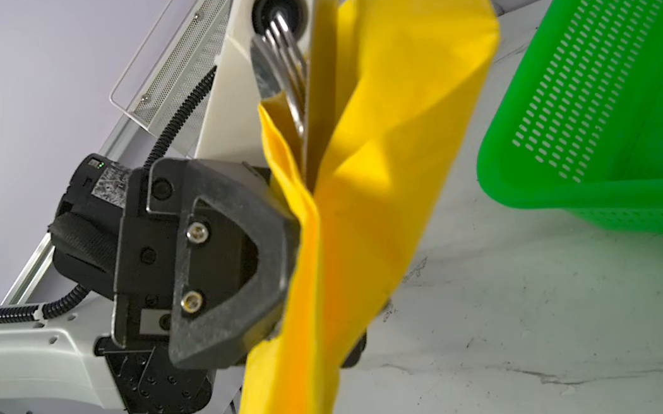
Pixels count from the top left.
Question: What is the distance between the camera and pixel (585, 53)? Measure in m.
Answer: Approx. 0.436 metres

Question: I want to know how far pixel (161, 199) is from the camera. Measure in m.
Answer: Approx. 0.148 metres

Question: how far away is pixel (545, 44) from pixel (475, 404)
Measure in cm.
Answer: Approx. 30.4 centimetres

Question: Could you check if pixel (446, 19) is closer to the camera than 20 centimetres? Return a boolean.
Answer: True

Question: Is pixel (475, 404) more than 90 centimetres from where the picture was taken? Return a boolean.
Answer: False

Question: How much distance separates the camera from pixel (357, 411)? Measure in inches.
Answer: Approx. 19.4 inches

